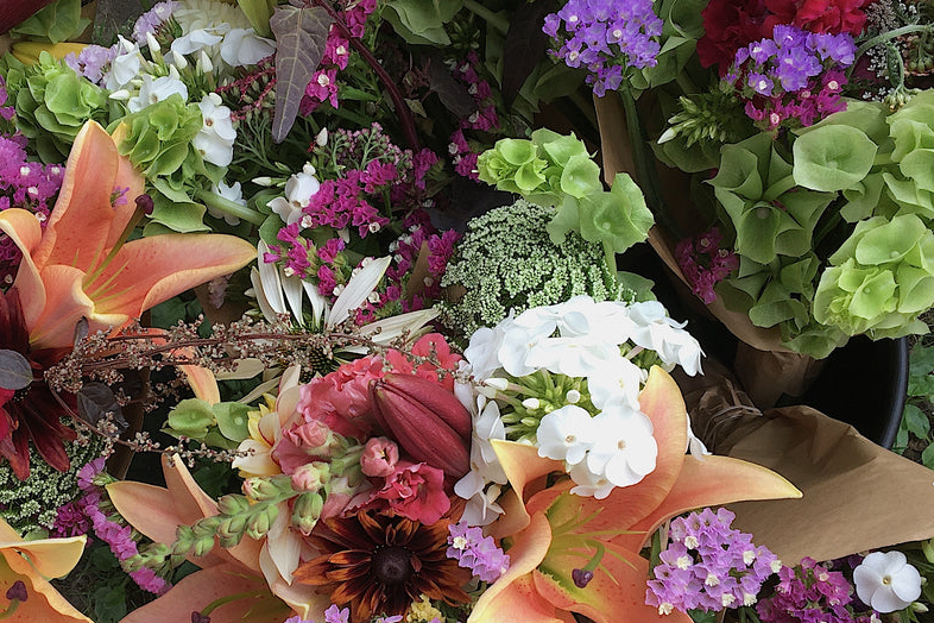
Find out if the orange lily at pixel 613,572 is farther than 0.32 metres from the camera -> yes
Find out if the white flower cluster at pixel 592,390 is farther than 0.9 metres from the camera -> no
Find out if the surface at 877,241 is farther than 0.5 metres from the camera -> yes
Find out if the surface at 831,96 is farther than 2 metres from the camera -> no
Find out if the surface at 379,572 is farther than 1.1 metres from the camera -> no
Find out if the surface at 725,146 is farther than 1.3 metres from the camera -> no
